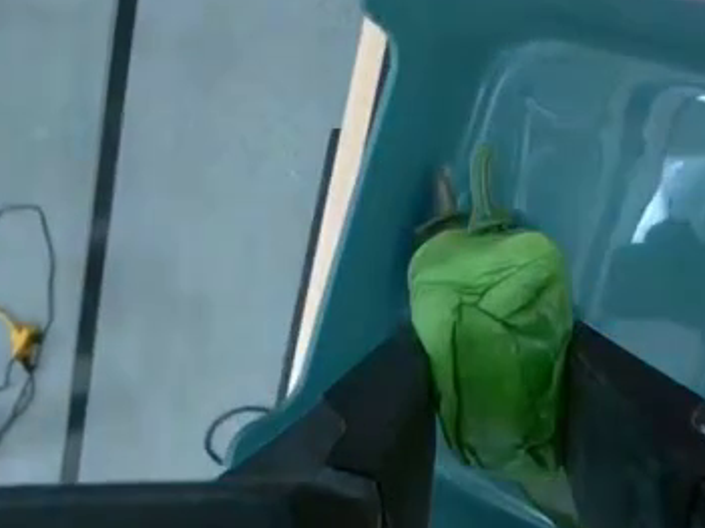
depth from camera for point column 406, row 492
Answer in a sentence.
The camera is separated from point column 406, row 492 by 7.3 centimeters.

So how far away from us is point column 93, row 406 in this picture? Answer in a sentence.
Measured from the camera, point column 93, row 406 is 175.9 centimeters away.

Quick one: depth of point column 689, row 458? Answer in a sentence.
Point column 689, row 458 is at a depth of 5.9 centimeters.

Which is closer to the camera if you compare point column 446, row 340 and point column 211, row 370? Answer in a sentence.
The nearer to the camera, of point column 446, row 340 and point column 211, row 370, is point column 446, row 340.

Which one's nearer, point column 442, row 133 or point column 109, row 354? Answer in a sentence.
Checking point column 442, row 133 against point column 109, row 354, the one with less depth is point column 442, row 133.

